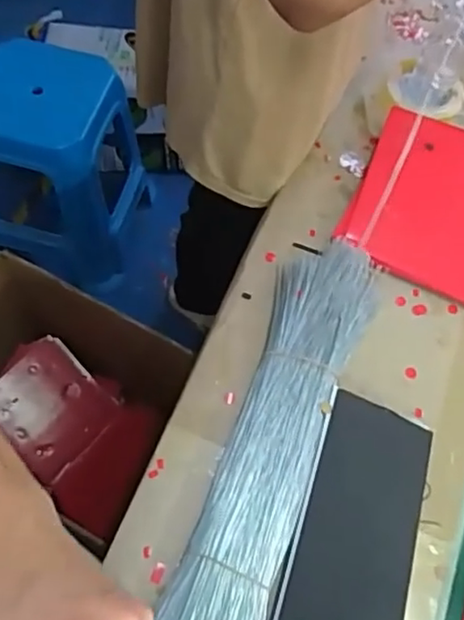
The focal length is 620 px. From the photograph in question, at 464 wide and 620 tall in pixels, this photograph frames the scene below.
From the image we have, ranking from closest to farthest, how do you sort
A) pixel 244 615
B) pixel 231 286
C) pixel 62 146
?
pixel 244 615 → pixel 231 286 → pixel 62 146

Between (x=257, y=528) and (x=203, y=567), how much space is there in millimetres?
66

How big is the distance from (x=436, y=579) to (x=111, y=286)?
114.4 centimetres

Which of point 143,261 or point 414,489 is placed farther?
point 143,261

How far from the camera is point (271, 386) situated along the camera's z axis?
2.315ft

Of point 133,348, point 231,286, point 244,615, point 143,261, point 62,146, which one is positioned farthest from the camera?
point 143,261

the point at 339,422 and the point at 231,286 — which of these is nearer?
the point at 339,422

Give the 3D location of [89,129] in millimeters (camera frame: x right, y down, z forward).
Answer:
(-299, -375, 1272)

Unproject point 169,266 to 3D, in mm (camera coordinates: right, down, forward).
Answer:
(-174, -119, 1694)

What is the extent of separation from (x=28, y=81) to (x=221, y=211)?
19.82 inches

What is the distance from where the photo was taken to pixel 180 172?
178.0 cm

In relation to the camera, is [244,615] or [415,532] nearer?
[244,615]

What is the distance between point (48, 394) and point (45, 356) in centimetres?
8.2

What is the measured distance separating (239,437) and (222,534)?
10.1 cm

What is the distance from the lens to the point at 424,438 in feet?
2.357

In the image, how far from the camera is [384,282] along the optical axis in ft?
2.655

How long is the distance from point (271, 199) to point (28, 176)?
1.107 metres

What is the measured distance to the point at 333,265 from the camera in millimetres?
790

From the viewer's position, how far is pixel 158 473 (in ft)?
2.213

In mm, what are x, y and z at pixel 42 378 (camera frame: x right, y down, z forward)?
(-407, 147, 1306)

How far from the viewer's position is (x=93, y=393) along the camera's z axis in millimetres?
1339

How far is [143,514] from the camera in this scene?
65.9cm

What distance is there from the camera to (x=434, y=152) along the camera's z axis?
866mm
